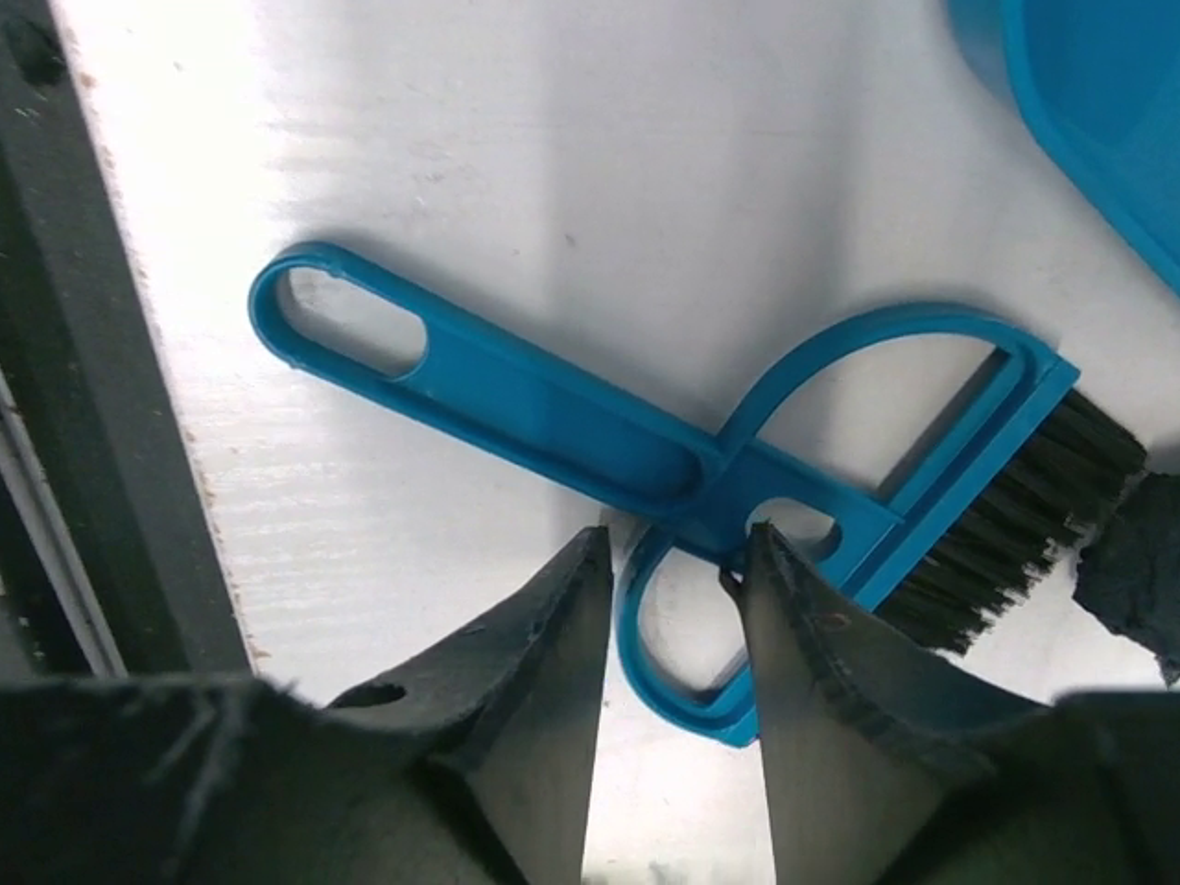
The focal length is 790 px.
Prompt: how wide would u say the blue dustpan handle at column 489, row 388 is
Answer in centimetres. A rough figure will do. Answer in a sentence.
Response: A grasp on the blue dustpan handle at column 489, row 388 requires a jaw opening of about 2 centimetres.

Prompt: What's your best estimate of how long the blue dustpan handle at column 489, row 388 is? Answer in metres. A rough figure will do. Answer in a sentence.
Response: End to end, the blue dustpan handle at column 489, row 388 spans about 0.08 metres.

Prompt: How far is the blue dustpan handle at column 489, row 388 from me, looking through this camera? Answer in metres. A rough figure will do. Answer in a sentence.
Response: In camera coordinates, the blue dustpan handle at column 489, row 388 has a depth of 0.13 metres.

